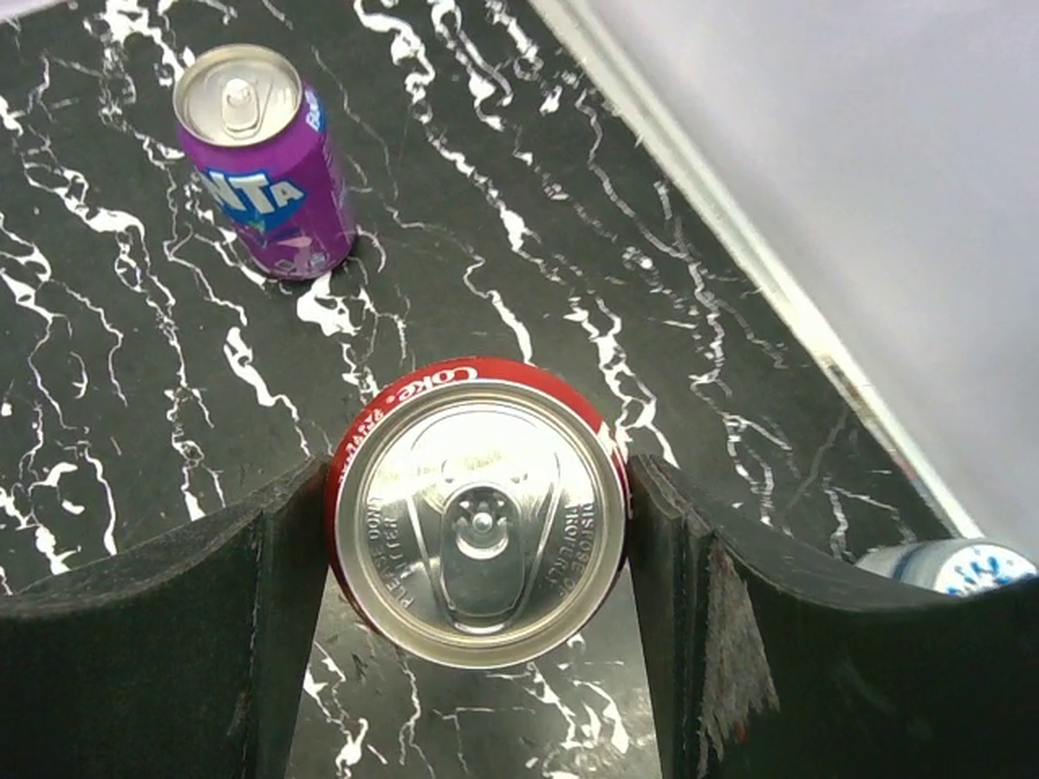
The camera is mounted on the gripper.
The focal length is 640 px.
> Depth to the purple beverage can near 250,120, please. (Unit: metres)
0.271
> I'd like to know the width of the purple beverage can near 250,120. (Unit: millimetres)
60
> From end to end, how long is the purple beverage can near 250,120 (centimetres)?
12.1
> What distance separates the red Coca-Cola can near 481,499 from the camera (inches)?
4.7
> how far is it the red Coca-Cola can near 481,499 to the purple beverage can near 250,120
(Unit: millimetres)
231
